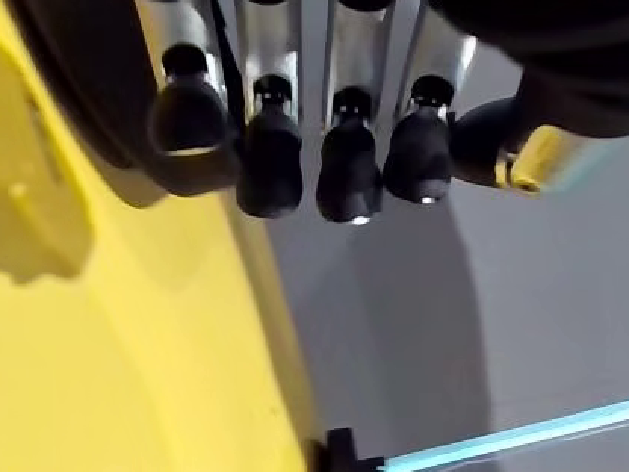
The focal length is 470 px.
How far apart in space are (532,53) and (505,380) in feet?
2.28

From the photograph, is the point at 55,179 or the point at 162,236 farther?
the point at 162,236

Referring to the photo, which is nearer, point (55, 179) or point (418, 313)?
point (55, 179)

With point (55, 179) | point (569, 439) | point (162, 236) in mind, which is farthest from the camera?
point (569, 439)

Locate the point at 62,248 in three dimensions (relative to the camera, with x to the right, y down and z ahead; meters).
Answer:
(-0.067, 0.004, 0.125)

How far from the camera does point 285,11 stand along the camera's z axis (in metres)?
0.09

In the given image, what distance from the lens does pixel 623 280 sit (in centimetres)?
66.3

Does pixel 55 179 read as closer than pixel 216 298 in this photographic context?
Yes

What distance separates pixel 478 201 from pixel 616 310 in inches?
9.52

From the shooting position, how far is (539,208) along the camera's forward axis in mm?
681

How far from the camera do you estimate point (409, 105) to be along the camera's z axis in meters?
0.12

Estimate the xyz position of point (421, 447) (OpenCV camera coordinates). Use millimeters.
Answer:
(158, 314, 682)

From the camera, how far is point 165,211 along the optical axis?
22.5 cm

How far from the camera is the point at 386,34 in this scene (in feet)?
0.30

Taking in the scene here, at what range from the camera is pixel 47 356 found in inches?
4.35

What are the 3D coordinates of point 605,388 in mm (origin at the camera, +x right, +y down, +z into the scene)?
(410, 215, 660)

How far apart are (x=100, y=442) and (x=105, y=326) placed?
35 millimetres

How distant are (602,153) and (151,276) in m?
0.16

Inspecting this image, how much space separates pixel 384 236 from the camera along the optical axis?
0.71 meters

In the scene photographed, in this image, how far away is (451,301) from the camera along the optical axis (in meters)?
0.70

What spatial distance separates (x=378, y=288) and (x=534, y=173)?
62.4 cm

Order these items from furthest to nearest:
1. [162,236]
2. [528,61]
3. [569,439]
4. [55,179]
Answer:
1. [569,439]
2. [162,236]
3. [55,179]
4. [528,61]

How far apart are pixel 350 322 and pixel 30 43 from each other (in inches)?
24.64
